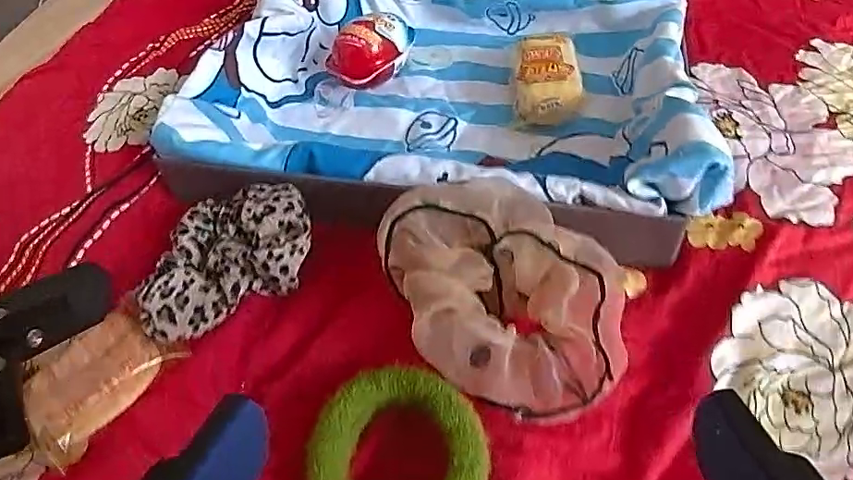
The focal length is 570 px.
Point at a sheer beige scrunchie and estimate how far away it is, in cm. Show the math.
Pixel: (517, 301)
Endpoints: (387, 210), (615, 381)
Apparent span = √((615 - 387)² + (381 - 210)²) = 285 px
Real span ≈ 11.3 cm
Distance from the camera = focal length · real span / apparent span = 570 · 11.3 / 285 = 22.6 cm
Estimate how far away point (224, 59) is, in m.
0.34
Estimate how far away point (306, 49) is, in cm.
39.6
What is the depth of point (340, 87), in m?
0.37
